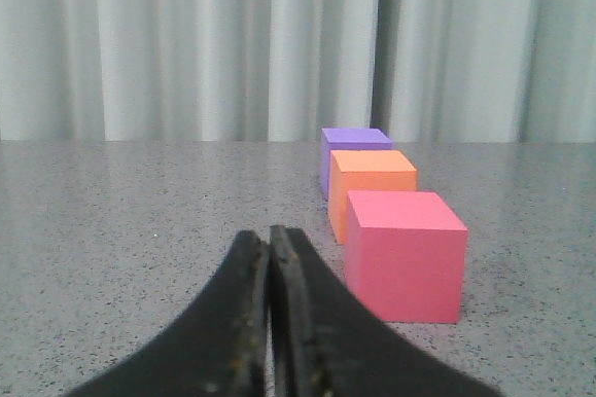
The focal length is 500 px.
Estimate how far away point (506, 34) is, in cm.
69.2
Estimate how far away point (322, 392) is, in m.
0.063
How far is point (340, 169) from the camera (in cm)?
39.2
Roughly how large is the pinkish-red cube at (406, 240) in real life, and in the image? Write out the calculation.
Real span ≈ 8.2 cm
Endpoints: (404, 321), (408, 192)
Apparent span = √((408 - 404)² + (321 - 192)²) = 129 px
